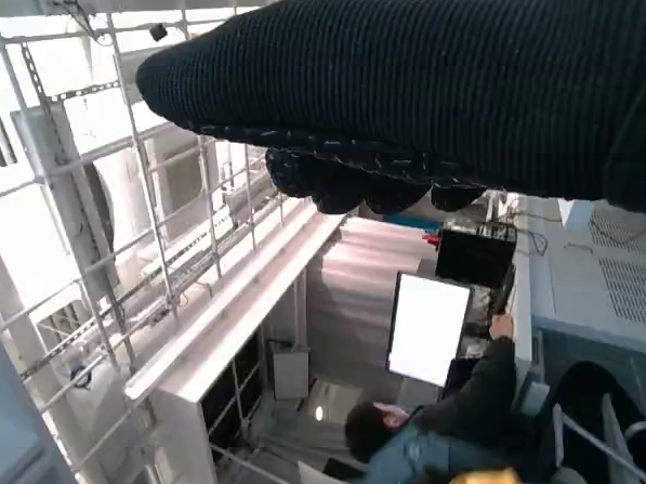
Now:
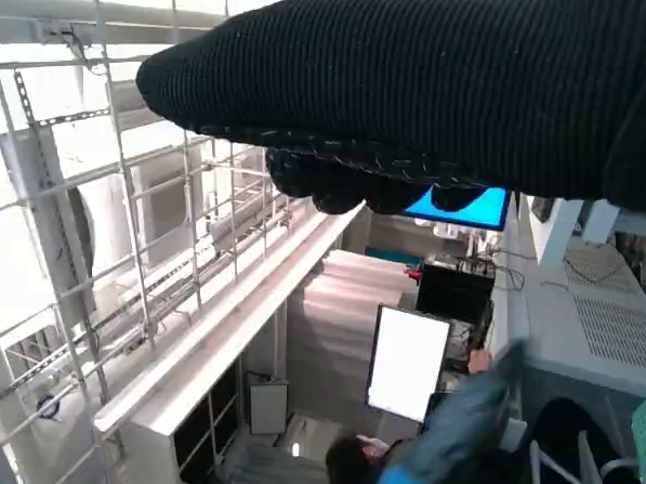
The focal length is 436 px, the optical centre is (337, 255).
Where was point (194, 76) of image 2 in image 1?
on the gripper
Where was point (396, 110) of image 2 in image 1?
on the gripper
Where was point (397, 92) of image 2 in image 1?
on the gripper
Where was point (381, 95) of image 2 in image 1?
on the gripper
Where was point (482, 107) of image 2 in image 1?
on the gripper
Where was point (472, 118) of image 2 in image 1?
on the gripper
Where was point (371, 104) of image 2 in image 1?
on the gripper
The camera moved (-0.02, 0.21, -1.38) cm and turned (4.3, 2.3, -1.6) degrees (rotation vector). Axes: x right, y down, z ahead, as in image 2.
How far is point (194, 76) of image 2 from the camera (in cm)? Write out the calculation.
In image 1: it moves with the camera, so can't triangulate
Estimated depth ≈ 7.4 cm
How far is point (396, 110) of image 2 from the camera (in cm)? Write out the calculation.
In image 1: it moves with the camera, so can't triangulate
Estimated depth ≈ 6.2 cm
